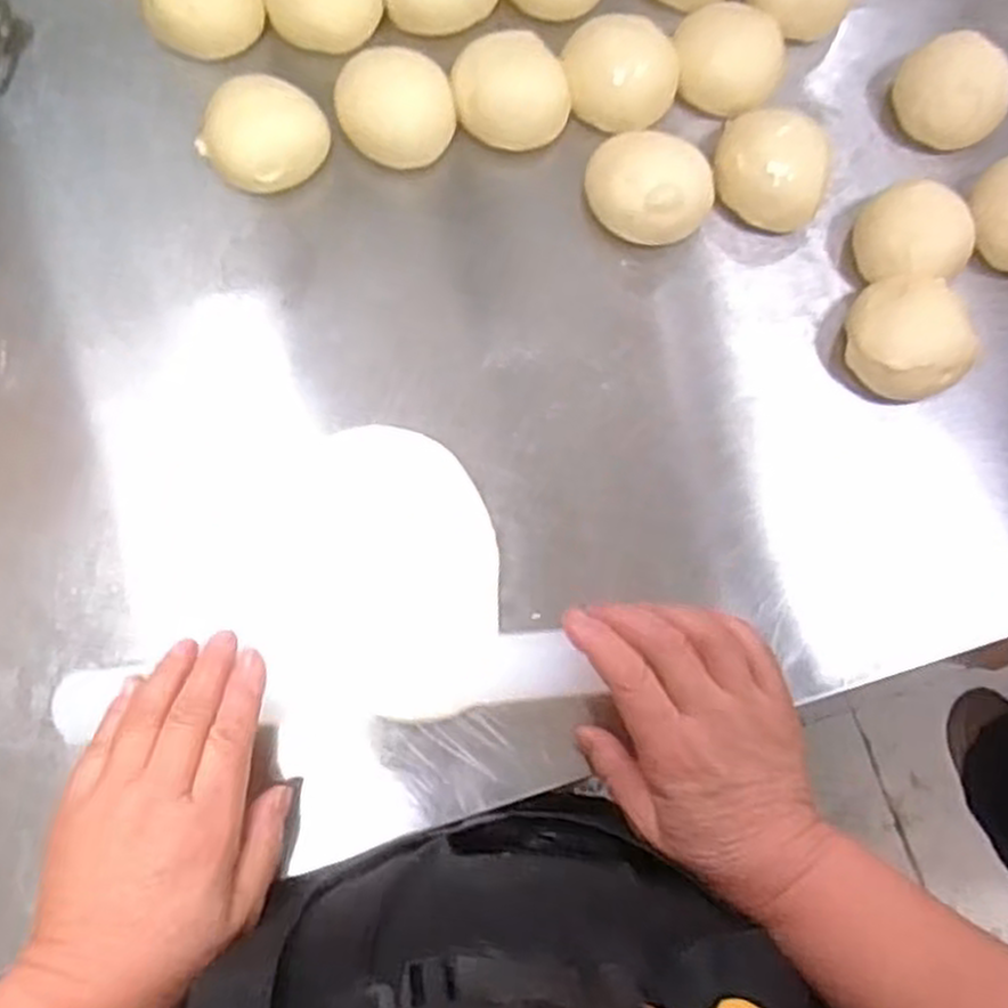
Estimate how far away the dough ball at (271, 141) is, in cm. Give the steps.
Opposite edges: (195, 140), (331, 140)
Physical size ≈ 7.5 cm
Apparent size = 331 − 195 = 136 px
Focal length ≈ 900 px
Depth = focal length × physical size ÷ apparent size = 900 × 7.5 ÷ 136 = 49.6 cm
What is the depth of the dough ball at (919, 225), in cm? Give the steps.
Opposite edges: (849, 233), (976, 233)
Physical size ≈ 7.1 cm
Apparent size = 976 − 849 = 127 px
Depth = focal length × physical size ÷ apparent size = 900 × 7.1 ÷ 127 = 50.3 cm
